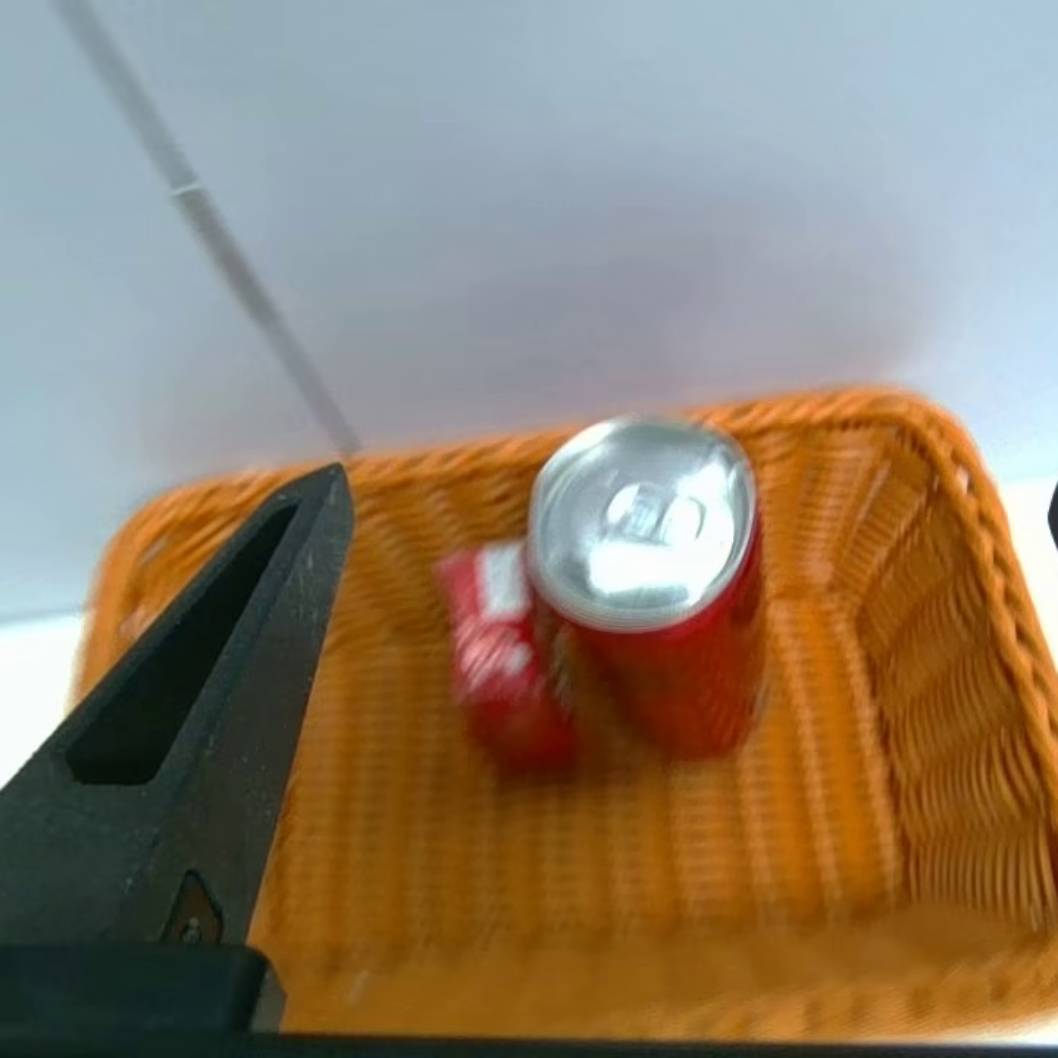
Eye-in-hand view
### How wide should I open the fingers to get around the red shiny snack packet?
Close to 2.9 centimetres.

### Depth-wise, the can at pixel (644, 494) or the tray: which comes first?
I'd say the can.

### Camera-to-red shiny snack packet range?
Maybe 30.3 centimetres.

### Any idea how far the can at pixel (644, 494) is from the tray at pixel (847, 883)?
Somewhere around 17.6 centimetres.

